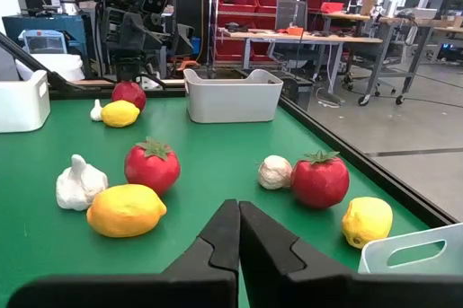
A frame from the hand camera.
Carrying the tomato at pixel x=151, y=161 to the garlic bulb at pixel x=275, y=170 means a horizontal move to the right in the frame.
The tomato at pixel x=151, y=161 is the target; the vertical direction the yellow fruit at pixel x=127, y=210 needs to travel in the image is up.
Which way the garlic bulb moves to reach the yellow fruit at pixel x=127, y=210, left or right in the image: left.
